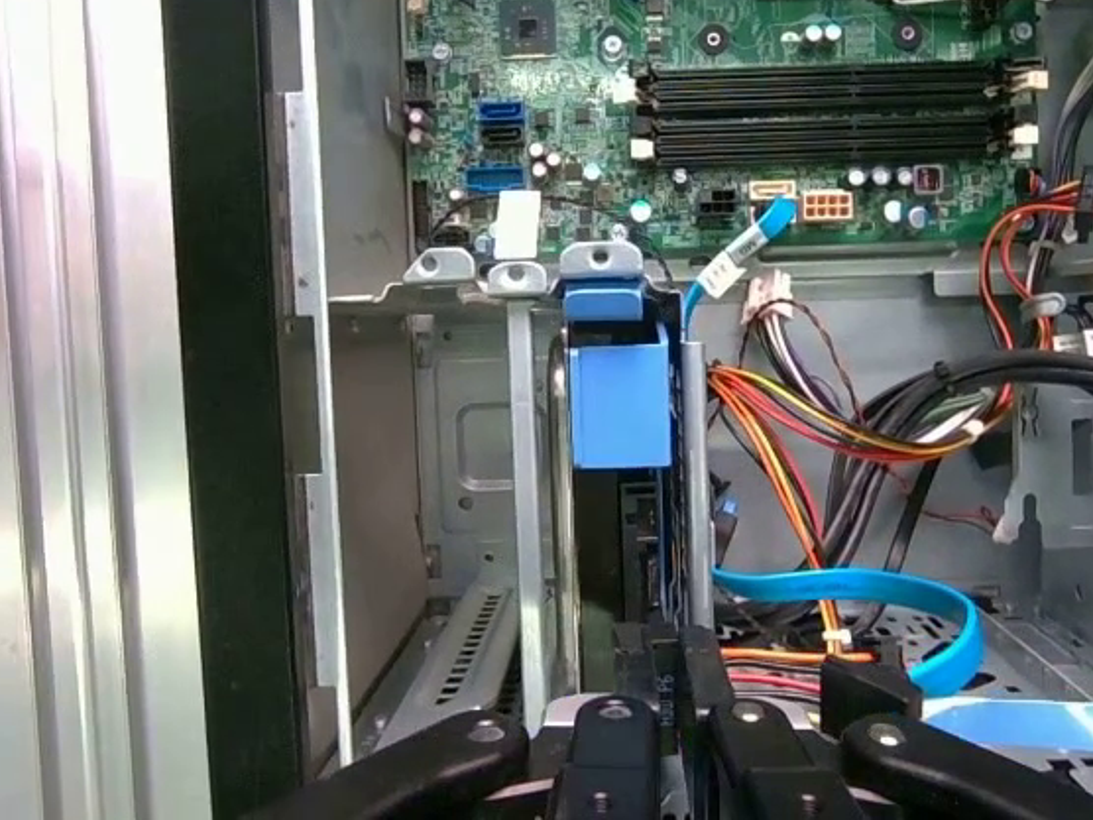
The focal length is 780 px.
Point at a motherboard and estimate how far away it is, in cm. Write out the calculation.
Pixel: (673, 54)
Edge pixels: (405, 66), (1031, 66)
Span in the image = 1031 - 405 = 626 px
True span ≈ 23.9 cm
Depth = focal length · true span / span in the image = 780 · 23.9 / 626 = 29.8 cm
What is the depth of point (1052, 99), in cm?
31.0
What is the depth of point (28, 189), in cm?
32.8
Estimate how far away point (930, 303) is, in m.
0.32
